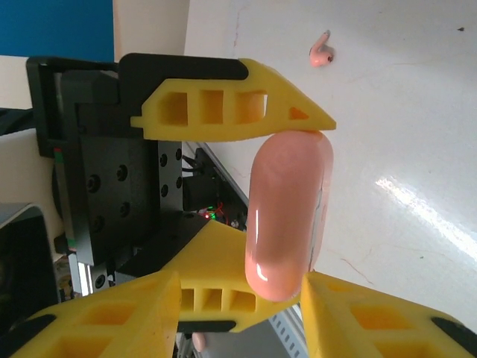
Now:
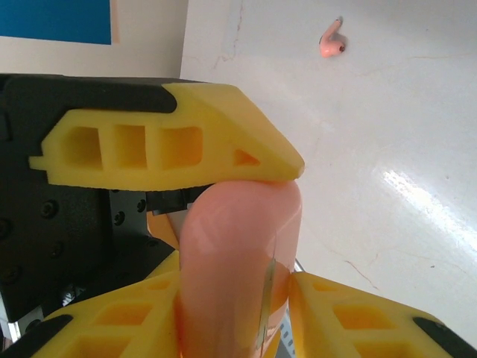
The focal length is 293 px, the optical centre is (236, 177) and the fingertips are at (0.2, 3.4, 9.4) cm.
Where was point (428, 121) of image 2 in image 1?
[410, 121]
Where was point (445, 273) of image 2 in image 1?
[433, 263]
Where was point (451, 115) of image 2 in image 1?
[429, 115]
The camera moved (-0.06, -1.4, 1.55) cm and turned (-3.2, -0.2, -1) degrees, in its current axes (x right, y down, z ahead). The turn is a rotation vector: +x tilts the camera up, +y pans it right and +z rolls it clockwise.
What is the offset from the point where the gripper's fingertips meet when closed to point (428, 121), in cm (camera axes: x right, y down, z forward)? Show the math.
Same point in image 1: (410, 121)
Lens distortion: small
With the camera's turn undone = (410, 121) rotated by (3.2, 0.2, 1) degrees = (415, 107)
Shift in y = 107 − 121 = -14 px
Pixels from centre = 107 − 177 = -70 px
Depth = (focal length × move down − pixels from centre × move ahead) / shift = (293 × (-1.4) − (-70) × 1.55) / (-14) = (-410.2 − (-108.5)) / (-14) = -301.7 / (-14) = 21.6 cm
Right of the camera ≈ 14.4 cm
Down from the camera ≈ -4.2 cm
From the fingertips = (right, down, depth) − fingertips = (14.4, -4.2, 21.6) − (0.2, 3.4, 9.4) = (14.2, -7.6, 12.2) cm
Between the fingers? no
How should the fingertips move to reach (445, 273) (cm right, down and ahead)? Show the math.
Same point in image 1: (433, 263)
Lens distortion: small
With the camera's turn undone = (433, 263) rotated by (3.2, 0.2, 1) degrees = (430, 249)
Shift in y = 249 − 273 = -24 px
Pixels from centre = 249 − 177 = 72 px
Depth = (focal length × move down − pixels from centre × move ahead) / shift = (293 × (-1.4) − 72 × 1.55) / (-24) = (-410.2 − 111.6) / (-24) = -521.8 / (-24) = 21.7 cm
Right of the camera ≈ 15.7 cm
Down from the camera ≈ 7.2 cm
From the fingertips = (right, down, depth) − fingertips = (15.7, 7.2, 21.7) − (0.2, 3.4, 9.4) = (15.5, 3.8, 12.3) cm
Between the fingers? no
